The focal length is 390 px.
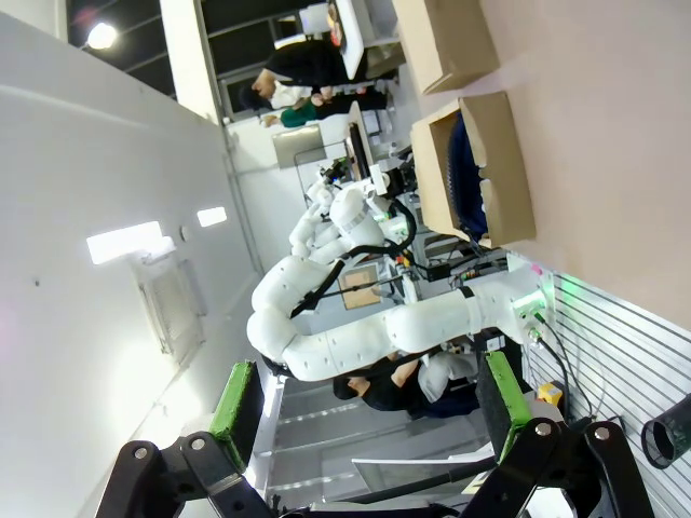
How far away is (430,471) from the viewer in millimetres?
853

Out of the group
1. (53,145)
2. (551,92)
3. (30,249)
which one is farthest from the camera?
(53,145)

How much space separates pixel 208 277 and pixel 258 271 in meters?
2.145

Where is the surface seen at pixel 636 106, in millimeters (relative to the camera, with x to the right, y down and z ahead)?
(287, -159, 290)

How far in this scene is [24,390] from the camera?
48.76 inches

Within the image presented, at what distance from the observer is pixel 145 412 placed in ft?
7.172

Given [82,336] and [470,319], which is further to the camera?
[82,336]

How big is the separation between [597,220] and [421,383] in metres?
2.630

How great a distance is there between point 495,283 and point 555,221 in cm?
40.9

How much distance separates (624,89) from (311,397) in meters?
4.997

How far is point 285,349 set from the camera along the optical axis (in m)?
0.927

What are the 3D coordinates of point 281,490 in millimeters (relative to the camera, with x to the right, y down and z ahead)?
(-616, 2145, 3333)

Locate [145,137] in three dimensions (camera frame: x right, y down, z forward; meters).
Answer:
(-1.779, -1.149, 3.066)

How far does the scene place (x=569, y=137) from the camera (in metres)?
0.426

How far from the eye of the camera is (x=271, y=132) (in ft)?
19.122

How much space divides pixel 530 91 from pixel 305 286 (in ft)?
2.389

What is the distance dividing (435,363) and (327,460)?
171.6 centimetres

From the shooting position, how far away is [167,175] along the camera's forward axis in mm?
3472

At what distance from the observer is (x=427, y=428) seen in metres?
3.728

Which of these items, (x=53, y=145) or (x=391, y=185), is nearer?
(x=391, y=185)

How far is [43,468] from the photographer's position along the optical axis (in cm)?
118.6

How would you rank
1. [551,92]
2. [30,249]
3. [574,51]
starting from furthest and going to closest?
[30,249] > [551,92] > [574,51]

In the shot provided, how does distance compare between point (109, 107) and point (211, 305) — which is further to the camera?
point (211, 305)
